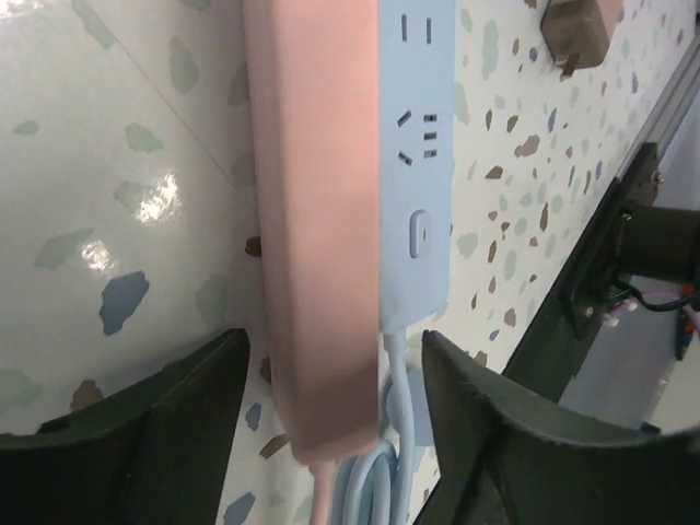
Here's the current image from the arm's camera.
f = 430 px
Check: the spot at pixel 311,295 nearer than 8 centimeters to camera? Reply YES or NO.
NO.

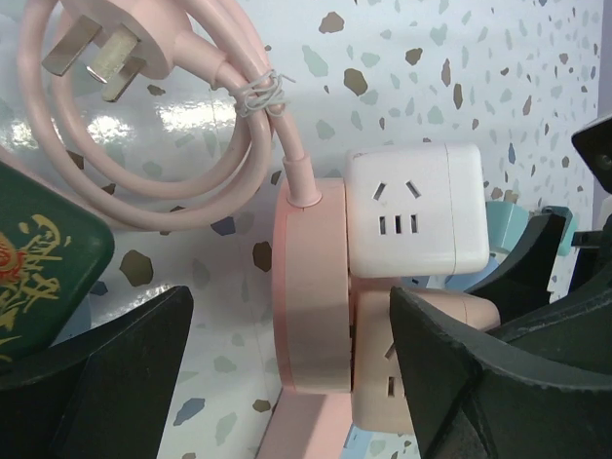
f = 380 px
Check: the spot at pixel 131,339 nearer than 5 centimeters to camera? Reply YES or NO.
NO.

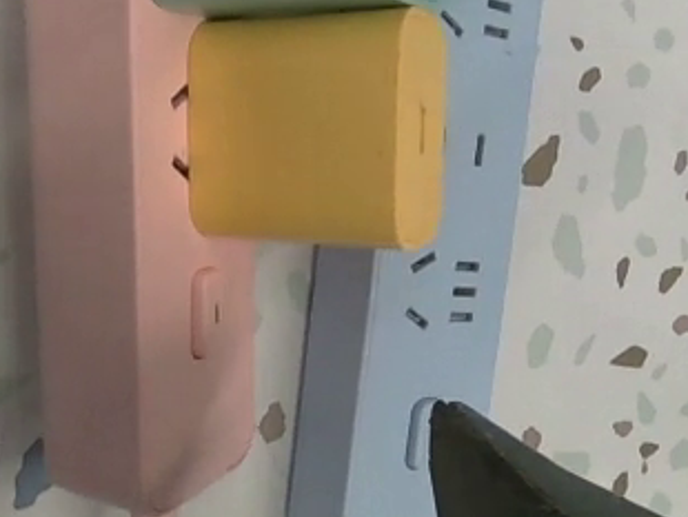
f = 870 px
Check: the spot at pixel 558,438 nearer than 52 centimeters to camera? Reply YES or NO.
YES.

